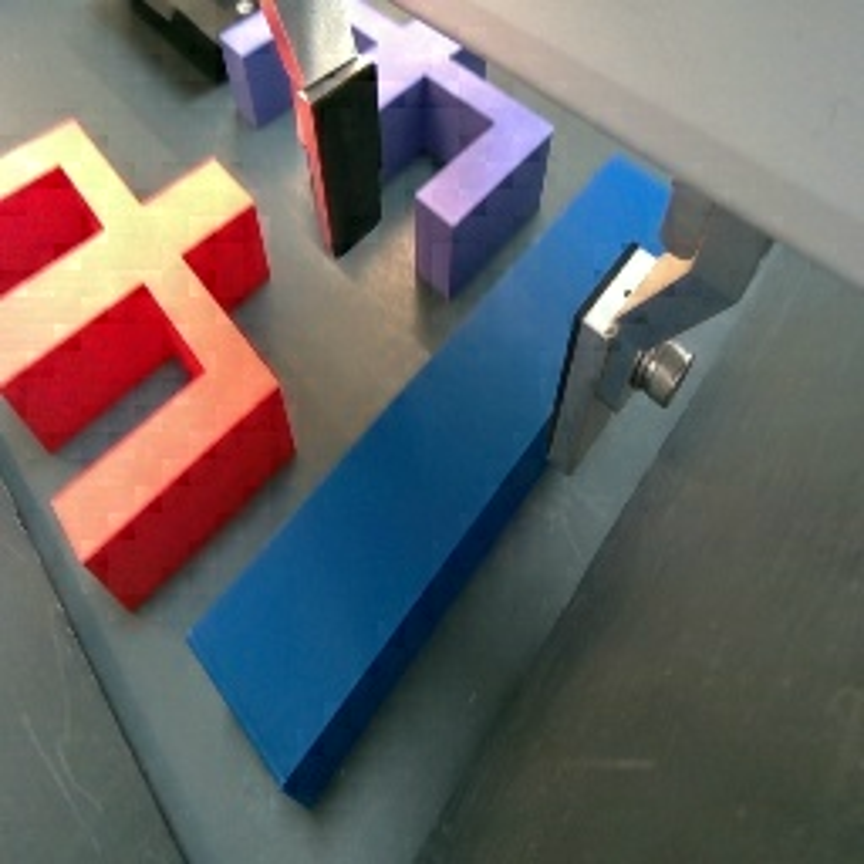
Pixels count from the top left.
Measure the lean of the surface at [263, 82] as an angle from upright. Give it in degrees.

0

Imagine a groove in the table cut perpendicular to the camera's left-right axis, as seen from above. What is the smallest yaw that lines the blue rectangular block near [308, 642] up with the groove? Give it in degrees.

41

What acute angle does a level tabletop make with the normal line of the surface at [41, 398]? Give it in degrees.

1

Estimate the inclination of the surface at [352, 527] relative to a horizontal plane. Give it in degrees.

0

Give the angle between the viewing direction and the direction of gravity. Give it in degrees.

34

